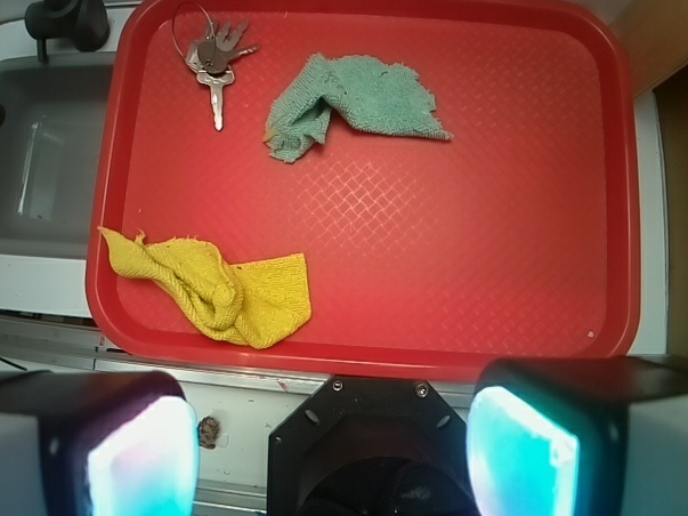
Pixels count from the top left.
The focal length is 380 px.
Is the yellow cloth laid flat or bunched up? Partly bunched up and twisted
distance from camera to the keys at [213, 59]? Around 303mm
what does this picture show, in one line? A top-down view of a red tray with two cloths and a set of keys on it, with a gripper at the bottom edge.
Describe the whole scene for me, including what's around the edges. A red tray holds a bunch of keys at the upper left, a blue-green cloth near the top and a crumpled yellow cloth at the lower left. A grey sink-like basin is to the left of the tray, on a white surface. Black gripper parts with two brightly glowing pads are at the bottom of the view.
